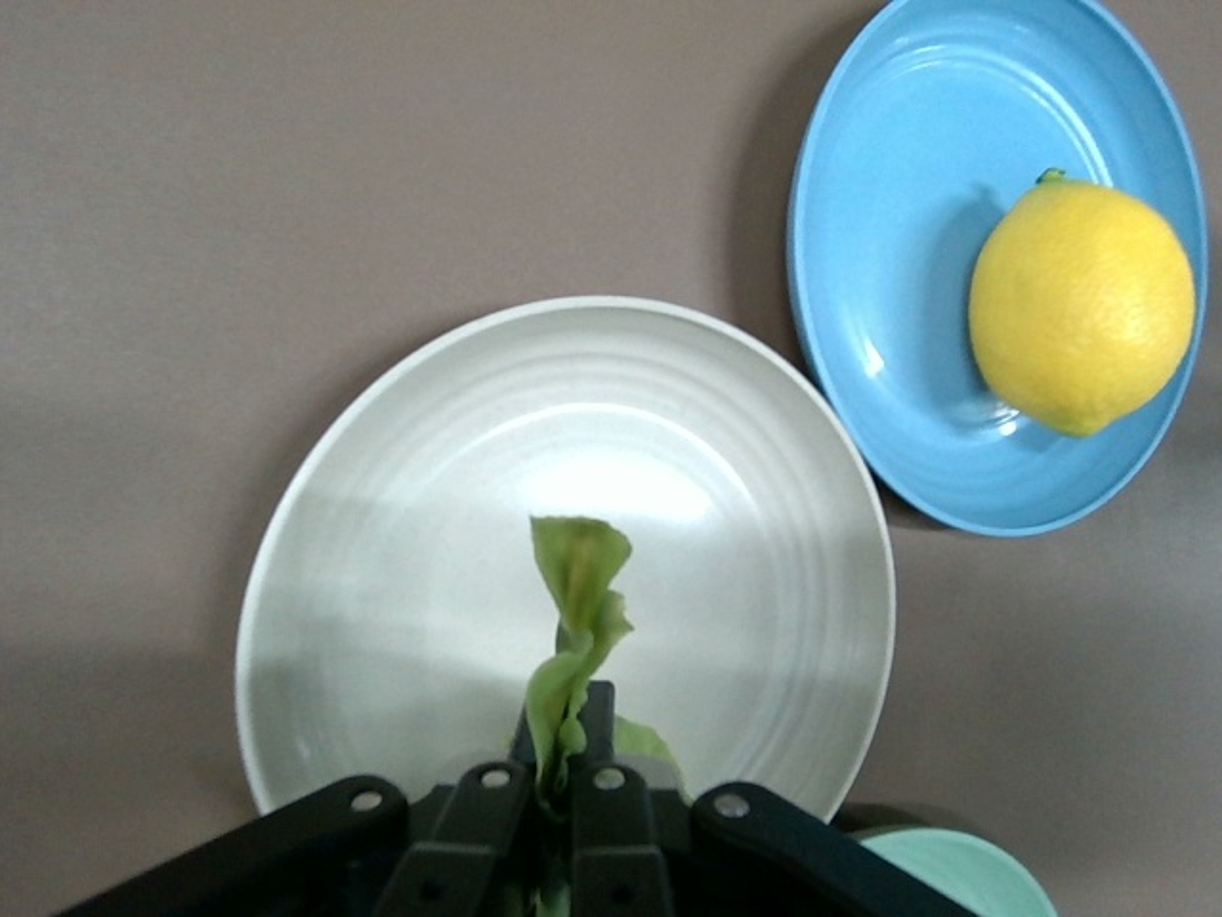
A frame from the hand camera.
The distance between the lens and the lettuce is 5.3 in.
The real width of the lemon is roughly 2.8 in.
When the blue plate located at (x=898, y=249) and the beige plate located at (x=382, y=574) are compared by distance to the camera, the closer is the beige plate.
The distance between the lens and the lemon is 9.1 in.
